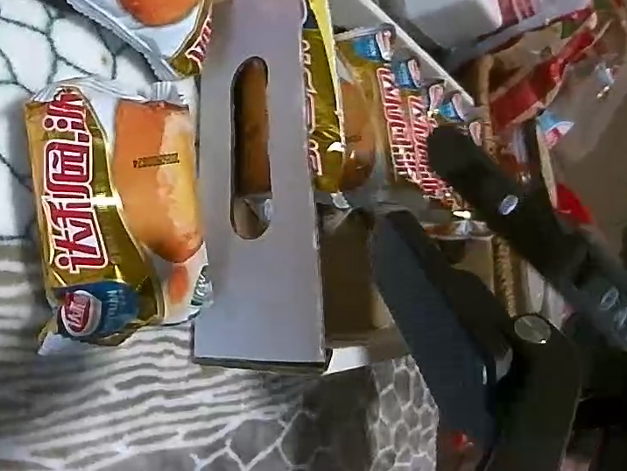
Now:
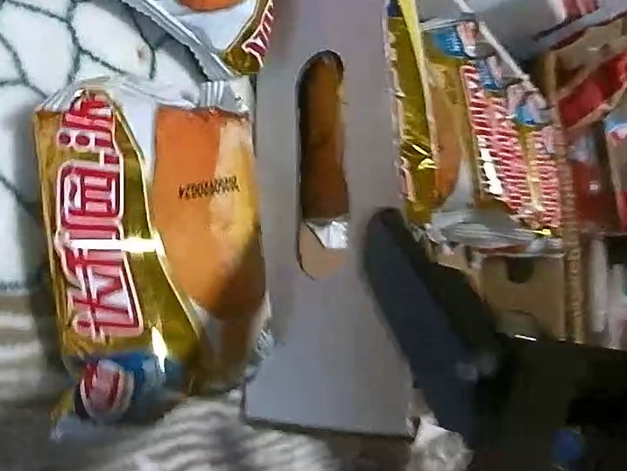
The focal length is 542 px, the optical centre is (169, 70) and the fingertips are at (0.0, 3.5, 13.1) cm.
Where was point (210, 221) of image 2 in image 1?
[158, 186]
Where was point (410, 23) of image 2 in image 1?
[325, 33]
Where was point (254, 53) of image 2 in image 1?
[195, 59]
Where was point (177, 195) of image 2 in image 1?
[132, 166]
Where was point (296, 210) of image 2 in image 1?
[230, 183]
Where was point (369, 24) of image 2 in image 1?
[289, 35]
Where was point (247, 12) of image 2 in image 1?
[189, 26]
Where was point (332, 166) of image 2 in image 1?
[260, 149]
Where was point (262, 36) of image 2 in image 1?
[201, 45]
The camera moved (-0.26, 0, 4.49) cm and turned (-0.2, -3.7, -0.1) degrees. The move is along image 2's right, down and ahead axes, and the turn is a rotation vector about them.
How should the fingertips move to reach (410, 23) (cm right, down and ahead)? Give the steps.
Match in image 1: (325, 33)
Lens distortion: too large to triangulate
Depth by eye ≈ 17.3 cm
Right of the camera ≈ 8.3 cm
Down from the camera ≈ -1.6 cm
From the fingertips = (right, down, depth) - fingertips = (8.3, -1.6, 17.3) - (0.0, 3.5, 13.1) = (8.3, -5.1, 4.2) cm
Between the fingers? no
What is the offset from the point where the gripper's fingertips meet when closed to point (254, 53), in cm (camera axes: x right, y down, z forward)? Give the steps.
Match in image 1: (195, 59)
Lens distortion: small
With the camera's turn undone = (195, 59) rotated by (0.2, 3.7, 0.1) degrees = (230, 57)
Shift in x = 230 - 254 = -24 px
Pixels from centre = 230 - 169 = 61 px
Depth = (focal length · move right - pixels from centre · move ahead) / shift = (542 · (-0.26) - 61 · 4.49) / (-24) = (-140.92 - 273.89) / (-24) = -414.81 / (-24) = 17.3 cm
Right of the camera = (x - centre x) · depth / focal length = (254 - 169) · 17.3 / 542 = 2.7 cm
Down from the camera = (y - centre y) · depth / focal length = (53 - 70) · 17.3 / 542 = -0.5 cm
From the fingertips = (right, down, depth) - fingertips = (2.7, -0.5, 17.3) - (0.0, 3.5, 13.1) = (2.7, -4.0, 4.2) cm
Between the fingers? no
